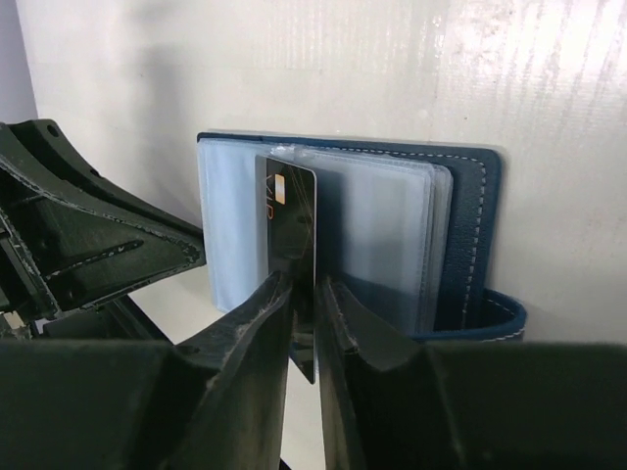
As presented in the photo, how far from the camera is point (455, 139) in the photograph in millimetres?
116

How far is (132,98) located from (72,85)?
0.132 meters

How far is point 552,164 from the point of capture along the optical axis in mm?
100

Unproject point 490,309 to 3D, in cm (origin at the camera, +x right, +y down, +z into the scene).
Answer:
(5.3, 2.3, 11.5)

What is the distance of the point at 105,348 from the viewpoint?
3.3 centimetres

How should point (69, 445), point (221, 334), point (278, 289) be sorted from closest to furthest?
point (69, 445), point (221, 334), point (278, 289)

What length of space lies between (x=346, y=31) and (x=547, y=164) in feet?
0.263

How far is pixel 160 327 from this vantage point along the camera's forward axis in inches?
12.73

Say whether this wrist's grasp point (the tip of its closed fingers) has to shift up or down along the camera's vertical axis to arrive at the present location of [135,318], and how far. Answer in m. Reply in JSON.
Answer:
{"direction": "down", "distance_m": 0.060}

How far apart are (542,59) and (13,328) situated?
0.237m

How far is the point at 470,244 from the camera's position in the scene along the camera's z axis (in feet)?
0.374

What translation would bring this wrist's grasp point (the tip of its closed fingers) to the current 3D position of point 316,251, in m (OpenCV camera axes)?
(0.004, -0.012, 0.001)

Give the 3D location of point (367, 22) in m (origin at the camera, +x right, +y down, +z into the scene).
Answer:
(0.018, -0.071, 0.127)

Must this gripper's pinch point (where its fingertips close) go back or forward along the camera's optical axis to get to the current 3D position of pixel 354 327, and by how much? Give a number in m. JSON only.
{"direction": "back", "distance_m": 0.062}

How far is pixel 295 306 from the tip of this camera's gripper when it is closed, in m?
0.011

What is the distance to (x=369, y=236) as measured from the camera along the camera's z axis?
13.1 centimetres

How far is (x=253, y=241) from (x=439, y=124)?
0.099 meters

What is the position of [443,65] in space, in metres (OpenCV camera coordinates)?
(0.038, -0.051, 0.113)

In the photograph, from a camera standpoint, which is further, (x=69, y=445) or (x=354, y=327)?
(x=354, y=327)

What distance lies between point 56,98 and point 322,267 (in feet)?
1.264

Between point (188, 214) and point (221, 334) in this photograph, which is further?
point (188, 214)

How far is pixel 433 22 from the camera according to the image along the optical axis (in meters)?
0.112

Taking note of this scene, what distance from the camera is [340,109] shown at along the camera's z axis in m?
0.143

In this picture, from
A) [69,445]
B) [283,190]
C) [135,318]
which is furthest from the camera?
[135,318]

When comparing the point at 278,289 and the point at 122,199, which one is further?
the point at 122,199

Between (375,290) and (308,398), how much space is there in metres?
0.093

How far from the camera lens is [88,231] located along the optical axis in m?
0.194
